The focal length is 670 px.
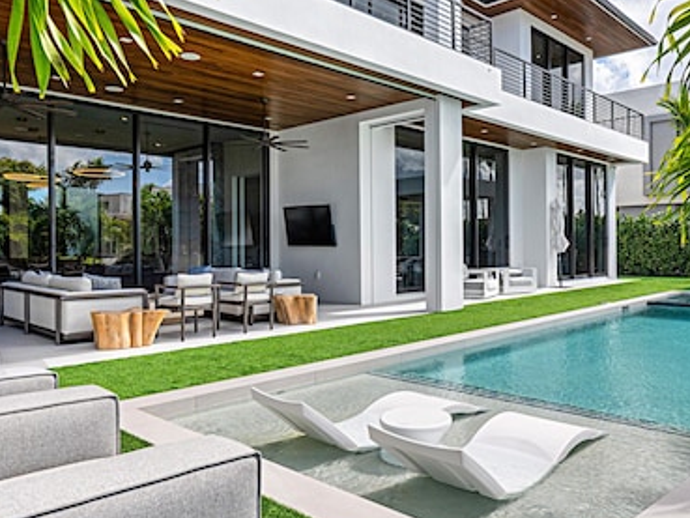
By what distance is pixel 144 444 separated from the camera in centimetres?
413

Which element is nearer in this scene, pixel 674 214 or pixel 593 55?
pixel 674 214

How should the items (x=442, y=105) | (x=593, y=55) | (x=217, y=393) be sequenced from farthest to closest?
(x=593, y=55) → (x=442, y=105) → (x=217, y=393)

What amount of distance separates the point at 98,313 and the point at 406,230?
7771 mm

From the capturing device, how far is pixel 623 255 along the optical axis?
70.7 ft

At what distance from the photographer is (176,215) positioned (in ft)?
42.9

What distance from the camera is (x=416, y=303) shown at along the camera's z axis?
13052 millimetres

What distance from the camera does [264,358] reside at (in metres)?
7.22

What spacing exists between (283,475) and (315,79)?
24.5 feet

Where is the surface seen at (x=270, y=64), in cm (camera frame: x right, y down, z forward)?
(-98, -260, 912)

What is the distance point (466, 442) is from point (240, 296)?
551cm

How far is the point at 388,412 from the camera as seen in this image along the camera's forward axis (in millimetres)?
4697

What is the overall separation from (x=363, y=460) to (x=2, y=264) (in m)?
9.13

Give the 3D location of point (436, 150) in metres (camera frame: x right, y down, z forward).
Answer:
(1.56, -1.82, 11.15)

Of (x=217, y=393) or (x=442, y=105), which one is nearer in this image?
(x=217, y=393)

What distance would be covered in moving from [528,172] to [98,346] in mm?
12638

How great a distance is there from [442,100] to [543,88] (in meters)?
7.50

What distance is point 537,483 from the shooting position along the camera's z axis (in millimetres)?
3754

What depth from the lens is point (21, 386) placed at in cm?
347

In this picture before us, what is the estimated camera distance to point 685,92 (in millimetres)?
2877

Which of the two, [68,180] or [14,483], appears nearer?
[14,483]

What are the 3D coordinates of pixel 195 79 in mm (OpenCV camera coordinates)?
(-2128, -2582, 9912)

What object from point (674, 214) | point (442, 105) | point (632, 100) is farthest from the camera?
point (632, 100)
